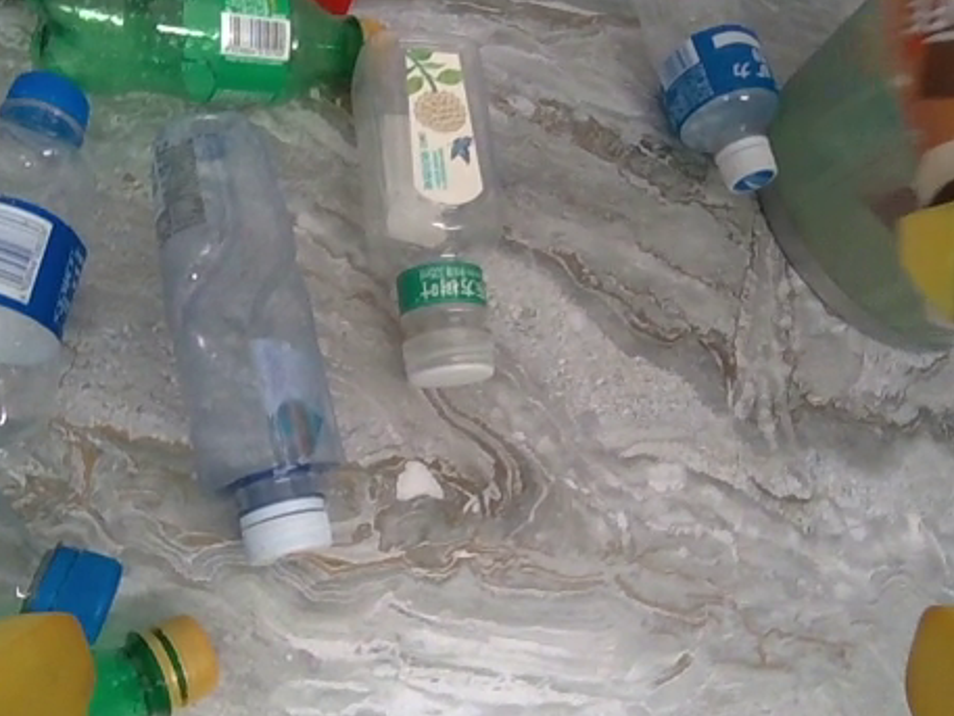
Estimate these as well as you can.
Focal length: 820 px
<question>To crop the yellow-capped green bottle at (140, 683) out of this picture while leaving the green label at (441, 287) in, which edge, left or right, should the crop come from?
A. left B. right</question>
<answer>A.</answer>
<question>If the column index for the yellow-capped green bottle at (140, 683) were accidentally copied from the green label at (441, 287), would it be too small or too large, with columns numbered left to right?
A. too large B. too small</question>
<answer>A.</answer>
